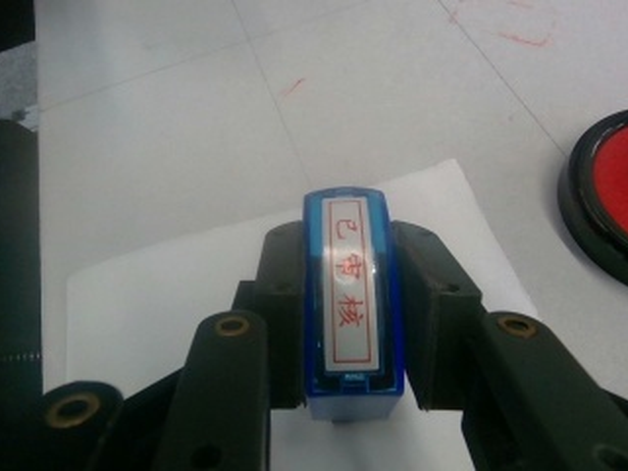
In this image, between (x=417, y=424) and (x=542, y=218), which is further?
(x=542, y=218)

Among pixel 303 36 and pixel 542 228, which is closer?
pixel 542 228

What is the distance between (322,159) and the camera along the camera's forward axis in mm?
169

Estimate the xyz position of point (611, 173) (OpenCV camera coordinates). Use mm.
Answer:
(96, -20, 138)

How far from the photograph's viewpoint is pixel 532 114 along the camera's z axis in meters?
0.17

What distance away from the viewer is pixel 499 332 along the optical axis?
6.8cm

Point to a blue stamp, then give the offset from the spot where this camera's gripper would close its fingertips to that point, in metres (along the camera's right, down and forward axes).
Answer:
(352,314), offset (0.000, 0.009, -0.029)

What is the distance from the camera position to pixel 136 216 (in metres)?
0.17

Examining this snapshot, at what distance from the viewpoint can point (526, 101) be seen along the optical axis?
171mm

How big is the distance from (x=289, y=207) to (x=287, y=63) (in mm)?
77

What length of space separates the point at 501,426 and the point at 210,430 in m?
0.04

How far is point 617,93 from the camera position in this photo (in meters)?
0.17

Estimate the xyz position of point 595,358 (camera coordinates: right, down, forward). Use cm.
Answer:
(8.2, 3.6, 12.4)

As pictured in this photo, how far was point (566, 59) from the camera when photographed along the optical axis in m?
0.18

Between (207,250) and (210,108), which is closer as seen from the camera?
(207,250)

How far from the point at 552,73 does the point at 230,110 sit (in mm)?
136

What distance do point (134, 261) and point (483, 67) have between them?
16.3 centimetres

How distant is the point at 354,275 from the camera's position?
0.286ft
